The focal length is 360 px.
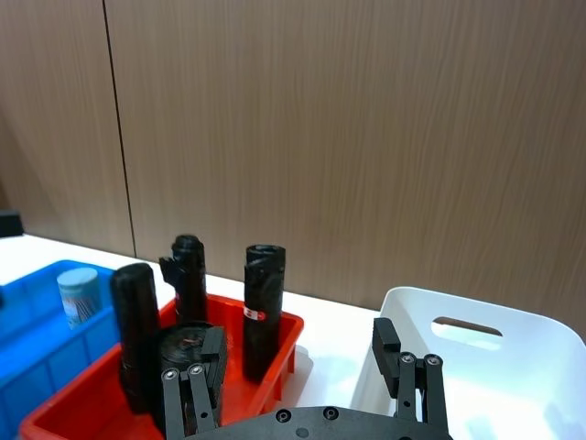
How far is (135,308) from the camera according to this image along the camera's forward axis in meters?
0.344

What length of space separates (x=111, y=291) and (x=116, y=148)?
1.327ft

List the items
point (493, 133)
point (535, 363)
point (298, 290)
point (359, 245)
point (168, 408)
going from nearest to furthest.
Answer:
point (168, 408), point (535, 363), point (493, 133), point (359, 245), point (298, 290)

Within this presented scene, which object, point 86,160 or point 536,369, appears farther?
point 86,160

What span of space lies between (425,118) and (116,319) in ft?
1.438

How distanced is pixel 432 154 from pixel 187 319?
1.275 feet

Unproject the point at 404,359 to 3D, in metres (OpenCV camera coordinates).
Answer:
(0.043, 0.053, 0.138)

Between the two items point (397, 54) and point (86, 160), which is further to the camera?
point (86, 160)

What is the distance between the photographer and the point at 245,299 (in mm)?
412

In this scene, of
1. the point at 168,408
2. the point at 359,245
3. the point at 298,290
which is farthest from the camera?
the point at 298,290

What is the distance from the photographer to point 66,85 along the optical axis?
2.117ft

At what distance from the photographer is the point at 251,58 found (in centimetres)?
52.9

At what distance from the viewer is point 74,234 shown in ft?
2.510

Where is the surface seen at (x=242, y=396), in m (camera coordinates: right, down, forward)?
(-0.056, 0.202, 0.412)

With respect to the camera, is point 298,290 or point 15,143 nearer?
point 298,290

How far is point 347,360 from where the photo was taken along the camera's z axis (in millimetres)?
481

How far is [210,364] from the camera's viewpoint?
0.463 feet

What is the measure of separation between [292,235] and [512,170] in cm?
32.8

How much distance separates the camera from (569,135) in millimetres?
431

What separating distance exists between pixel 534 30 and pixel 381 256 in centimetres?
34.2

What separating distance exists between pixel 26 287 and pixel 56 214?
308 mm

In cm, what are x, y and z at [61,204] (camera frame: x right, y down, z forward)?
(-47.9, -3.3, 74.7)

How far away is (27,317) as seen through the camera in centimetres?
50.9
